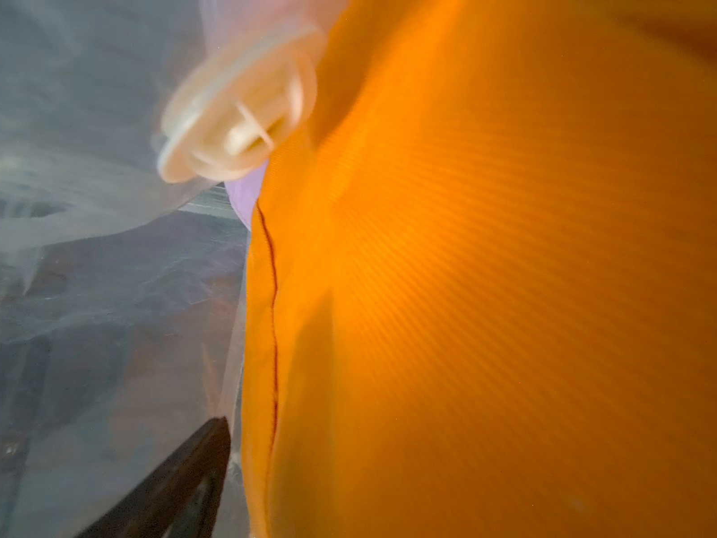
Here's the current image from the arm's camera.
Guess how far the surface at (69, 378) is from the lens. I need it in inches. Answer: approximately 18.4 in
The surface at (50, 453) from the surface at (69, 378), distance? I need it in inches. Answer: approximately 3.7 in
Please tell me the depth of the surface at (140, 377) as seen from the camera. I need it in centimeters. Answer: approximately 51.2 cm
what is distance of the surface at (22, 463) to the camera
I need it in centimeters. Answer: approximately 41.9 cm
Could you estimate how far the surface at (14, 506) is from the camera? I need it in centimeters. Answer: approximately 40.5 cm
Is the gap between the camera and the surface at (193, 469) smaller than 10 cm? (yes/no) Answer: yes
